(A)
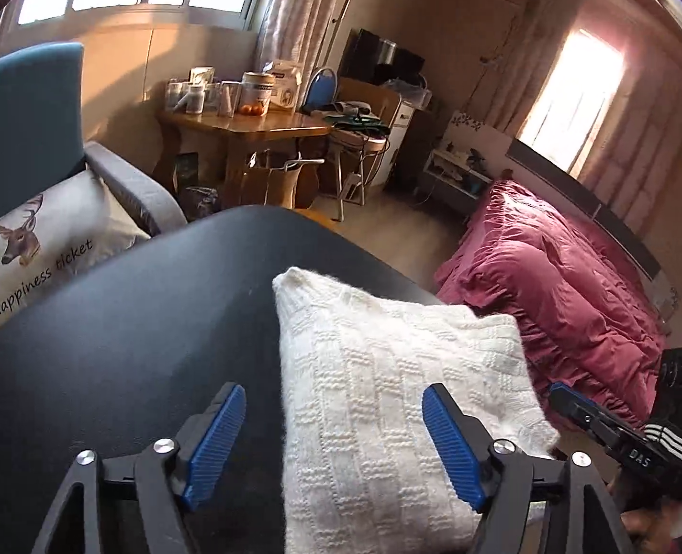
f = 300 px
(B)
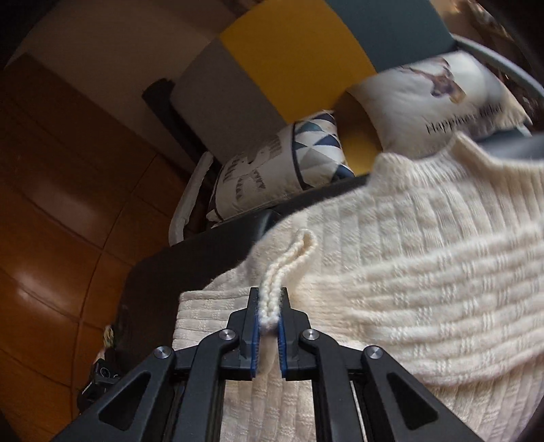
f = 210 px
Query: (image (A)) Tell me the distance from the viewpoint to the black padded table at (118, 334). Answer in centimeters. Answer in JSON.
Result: {"estimate_cm": 22.4}
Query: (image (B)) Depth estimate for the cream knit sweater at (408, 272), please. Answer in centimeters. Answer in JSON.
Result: {"estimate_cm": 13.4}
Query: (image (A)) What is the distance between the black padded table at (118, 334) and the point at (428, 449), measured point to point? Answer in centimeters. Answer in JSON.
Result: {"estimate_cm": 28.6}
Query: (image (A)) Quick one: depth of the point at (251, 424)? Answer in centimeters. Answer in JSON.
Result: {"estimate_cm": 21.0}
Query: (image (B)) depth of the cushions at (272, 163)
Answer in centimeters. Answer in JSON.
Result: {"estimate_cm": 55.7}
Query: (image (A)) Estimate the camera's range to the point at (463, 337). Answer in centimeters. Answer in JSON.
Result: {"estimate_cm": 25.2}
